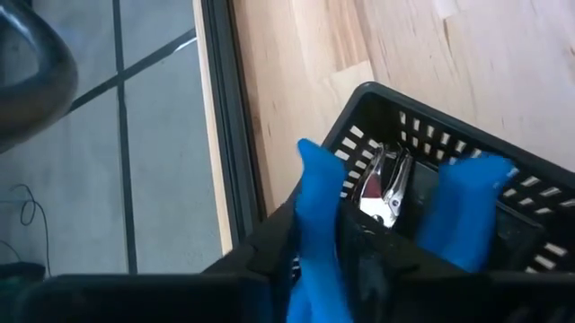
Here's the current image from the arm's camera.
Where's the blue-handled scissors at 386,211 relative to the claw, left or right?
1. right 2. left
1. right
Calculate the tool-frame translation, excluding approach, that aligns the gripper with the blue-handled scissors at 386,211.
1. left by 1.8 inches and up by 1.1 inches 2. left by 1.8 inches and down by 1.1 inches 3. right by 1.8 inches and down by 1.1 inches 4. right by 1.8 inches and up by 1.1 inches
3. right by 1.8 inches and down by 1.1 inches
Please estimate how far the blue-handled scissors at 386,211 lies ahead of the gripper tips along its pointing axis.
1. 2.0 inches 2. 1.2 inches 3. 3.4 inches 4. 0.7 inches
1. 2.0 inches
